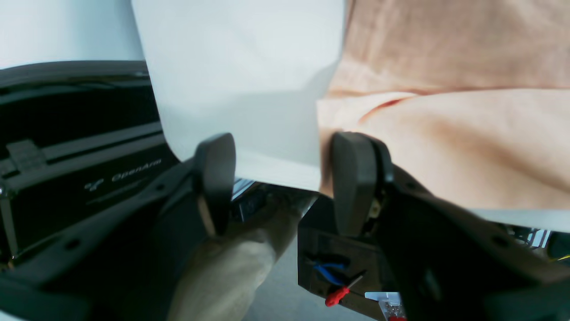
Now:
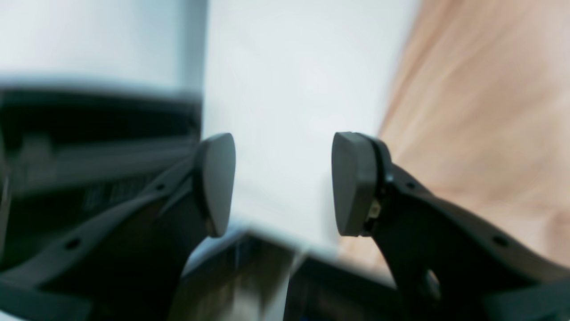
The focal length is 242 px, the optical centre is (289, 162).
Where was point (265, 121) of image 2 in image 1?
[214, 54]
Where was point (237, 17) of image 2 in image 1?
out of view
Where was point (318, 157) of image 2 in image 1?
[281, 83]
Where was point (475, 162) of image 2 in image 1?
[476, 40]
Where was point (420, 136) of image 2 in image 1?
[399, 22]
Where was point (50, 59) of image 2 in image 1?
out of view
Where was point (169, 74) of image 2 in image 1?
[119, 35]
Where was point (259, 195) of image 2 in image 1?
hidden
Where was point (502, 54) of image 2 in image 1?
out of view
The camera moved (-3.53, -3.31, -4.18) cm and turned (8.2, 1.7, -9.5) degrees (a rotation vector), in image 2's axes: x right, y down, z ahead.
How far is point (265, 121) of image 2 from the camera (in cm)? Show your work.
Same point in image 1: (214, 54)
Lens distortion: small
Corrected for the turn = (214, 54) rotated by (-8.2, -1.7, 9.5) degrees = (226, 82)
Disparity in x = 226 - 265 = -39 px
Pixels from centre = 226 - 289 = -63 px
Depth = (focal length · move right - pixels from centre · move ahead) / disparity = (242 · (-3.53) - (-63) · (-4.18)) / (-39) = (-854.26 - 263.34) / (-39) = -1117.6 / (-39) = 28.7 cm
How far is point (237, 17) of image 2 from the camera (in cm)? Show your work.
Same point in image 1: out of view, so can't triangulate
Depth ≈ 28.5 cm
